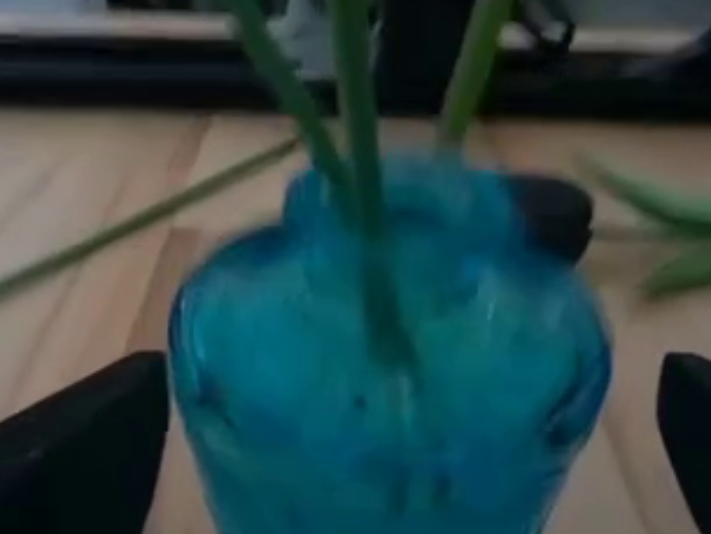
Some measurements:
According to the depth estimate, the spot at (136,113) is 386 mm from the camera.
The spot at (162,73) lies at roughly 389 mm from the camera.
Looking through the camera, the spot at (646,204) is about 295 mm away.
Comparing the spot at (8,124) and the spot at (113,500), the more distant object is the spot at (8,124).
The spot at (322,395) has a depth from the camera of 94 mm.
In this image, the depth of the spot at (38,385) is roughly 216 mm.
